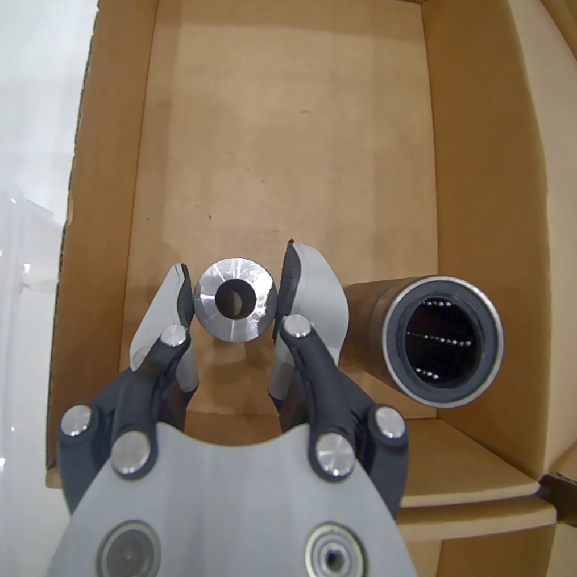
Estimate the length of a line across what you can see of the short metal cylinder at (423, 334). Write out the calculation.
Real span ~ 4.8 cm
Edge pixels: (421, 402), (425, 277)
Apparent span = sqrt((425 - 421)**2 + (402 - 277)**2) = 125 px
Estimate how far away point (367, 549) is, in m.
0.044
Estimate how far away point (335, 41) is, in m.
0.190
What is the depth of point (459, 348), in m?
0.112
